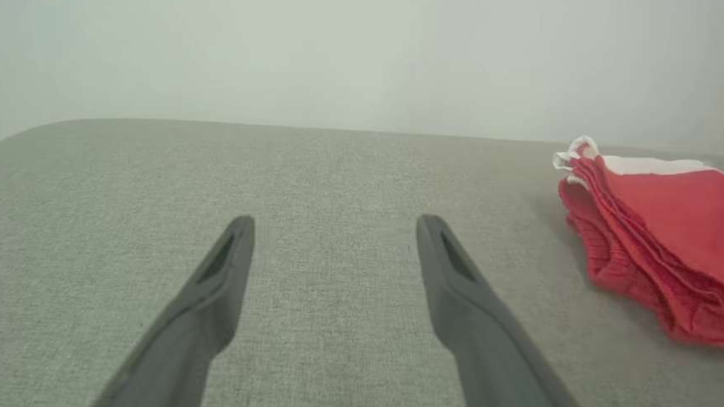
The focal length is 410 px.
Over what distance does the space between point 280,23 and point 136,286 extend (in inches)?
17.79

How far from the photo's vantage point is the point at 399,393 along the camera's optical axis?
0.195 m

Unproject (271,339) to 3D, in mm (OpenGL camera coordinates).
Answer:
(-48, -72, -210)

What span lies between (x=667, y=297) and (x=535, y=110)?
1.575 feet

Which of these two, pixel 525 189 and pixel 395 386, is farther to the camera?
pixel 525 189

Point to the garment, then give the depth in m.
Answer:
[680,248], 0.241 m

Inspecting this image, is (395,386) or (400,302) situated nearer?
(395,386)

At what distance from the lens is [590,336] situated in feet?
0.771

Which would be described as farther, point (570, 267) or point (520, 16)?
point (520, 16)

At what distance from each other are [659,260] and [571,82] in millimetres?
477

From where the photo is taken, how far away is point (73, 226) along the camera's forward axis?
0.877ft

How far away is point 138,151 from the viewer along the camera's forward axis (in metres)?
0.371

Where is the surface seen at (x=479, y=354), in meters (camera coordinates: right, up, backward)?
(0.022, -0.028, -0.076)

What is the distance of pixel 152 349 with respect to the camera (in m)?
0.065

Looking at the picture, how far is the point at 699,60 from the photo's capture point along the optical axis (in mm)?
639

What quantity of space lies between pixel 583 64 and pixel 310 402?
2.110ft

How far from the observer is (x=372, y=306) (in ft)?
0.766

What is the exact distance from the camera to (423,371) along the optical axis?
20.6 cm
